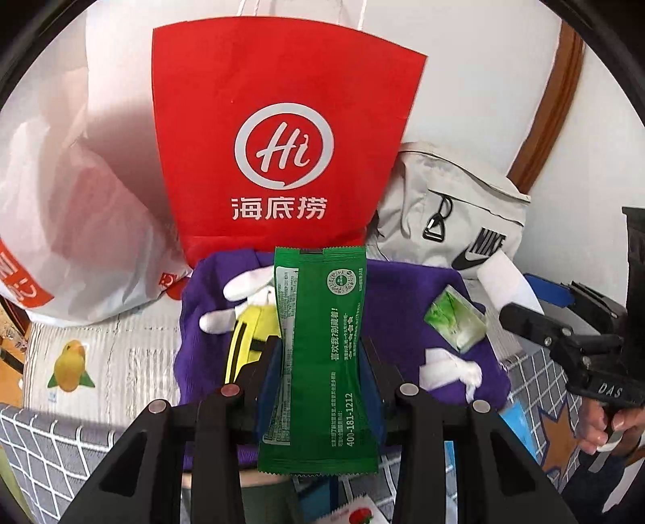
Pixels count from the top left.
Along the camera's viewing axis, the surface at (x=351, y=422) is 0.096 m out.
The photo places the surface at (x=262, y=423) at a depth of 0.073 m.
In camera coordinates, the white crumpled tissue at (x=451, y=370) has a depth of 0.242 m.
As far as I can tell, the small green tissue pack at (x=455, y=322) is 0.262 m from the camera.
